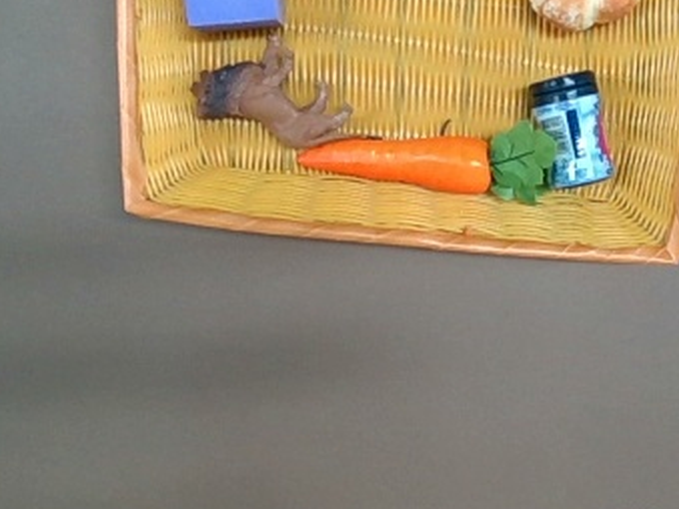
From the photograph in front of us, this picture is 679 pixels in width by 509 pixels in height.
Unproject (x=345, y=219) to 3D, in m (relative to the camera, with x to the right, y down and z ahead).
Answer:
(0.005, -0.025, 0.548)

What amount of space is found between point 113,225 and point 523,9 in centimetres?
35.1

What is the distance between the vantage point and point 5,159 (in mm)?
618

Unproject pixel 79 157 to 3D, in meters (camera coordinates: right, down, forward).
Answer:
(-0.194, -0.073, 0.612)

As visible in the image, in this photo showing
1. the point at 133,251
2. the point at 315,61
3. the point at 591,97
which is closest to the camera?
the point at 591,97

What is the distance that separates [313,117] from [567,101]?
18.3cm

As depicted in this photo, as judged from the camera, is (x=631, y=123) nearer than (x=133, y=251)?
Yes

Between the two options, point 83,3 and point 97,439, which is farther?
point 97,439

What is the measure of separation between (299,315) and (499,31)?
0.266 meters

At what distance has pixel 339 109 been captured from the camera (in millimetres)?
581

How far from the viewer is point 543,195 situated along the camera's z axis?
575mm

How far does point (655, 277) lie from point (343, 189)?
0.832ft

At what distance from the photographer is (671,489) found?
2.007 ft

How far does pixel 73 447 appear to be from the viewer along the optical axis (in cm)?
65.1

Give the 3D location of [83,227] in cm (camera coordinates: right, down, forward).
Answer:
(-19.3, -2.1, 62.1)

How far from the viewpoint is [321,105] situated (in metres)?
0.577

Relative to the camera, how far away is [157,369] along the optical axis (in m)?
0.633

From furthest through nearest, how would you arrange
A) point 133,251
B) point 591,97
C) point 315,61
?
point 133,251
point 315,61
point 591,97

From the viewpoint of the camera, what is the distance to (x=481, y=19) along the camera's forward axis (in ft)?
1.859

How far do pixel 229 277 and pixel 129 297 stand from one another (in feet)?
0.261

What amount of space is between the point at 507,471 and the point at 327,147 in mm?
298

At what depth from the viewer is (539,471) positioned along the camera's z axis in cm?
61.9

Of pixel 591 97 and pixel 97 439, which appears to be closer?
pixel 591 97
